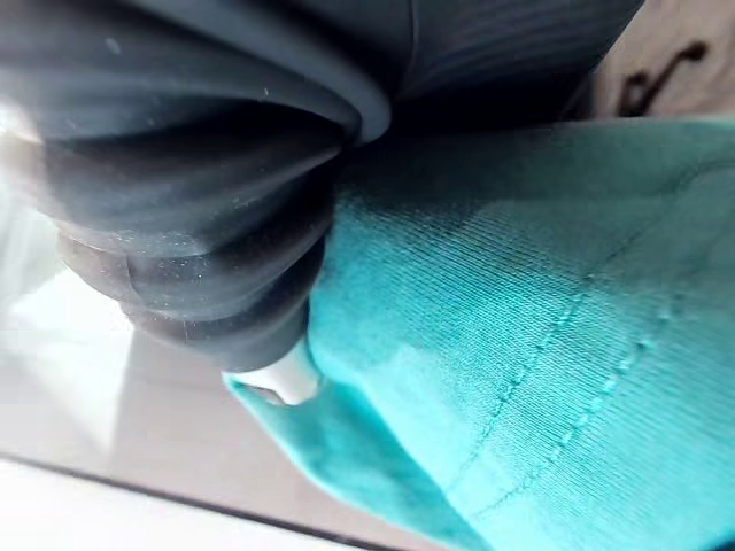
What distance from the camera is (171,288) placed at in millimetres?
61

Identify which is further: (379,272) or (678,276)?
(379,272)

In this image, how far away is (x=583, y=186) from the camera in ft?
0.20

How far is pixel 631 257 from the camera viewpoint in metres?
0.05

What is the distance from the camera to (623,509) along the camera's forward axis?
0.06 m

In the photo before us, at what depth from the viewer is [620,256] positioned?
5.5 centimetres

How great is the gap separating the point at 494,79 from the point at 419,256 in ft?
0.11

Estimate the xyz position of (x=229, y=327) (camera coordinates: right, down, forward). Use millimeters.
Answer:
(-26, 8, 70)

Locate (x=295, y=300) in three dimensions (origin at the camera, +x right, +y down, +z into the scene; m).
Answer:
(-0.013, 0.002, 0.074)

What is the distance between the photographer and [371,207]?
0.07 metres

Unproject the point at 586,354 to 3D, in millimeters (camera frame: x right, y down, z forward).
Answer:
(36, 10, 55)

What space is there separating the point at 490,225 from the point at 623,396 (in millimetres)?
34

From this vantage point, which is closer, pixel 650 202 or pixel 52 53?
pixel 52 53

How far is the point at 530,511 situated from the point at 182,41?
88 mm

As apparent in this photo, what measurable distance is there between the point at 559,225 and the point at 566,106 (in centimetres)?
2.9

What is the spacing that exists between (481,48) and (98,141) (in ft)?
0.19

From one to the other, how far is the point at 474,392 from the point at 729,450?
3.5cm

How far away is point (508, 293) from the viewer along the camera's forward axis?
0.06m

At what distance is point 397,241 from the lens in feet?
0.22

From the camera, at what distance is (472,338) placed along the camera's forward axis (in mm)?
63
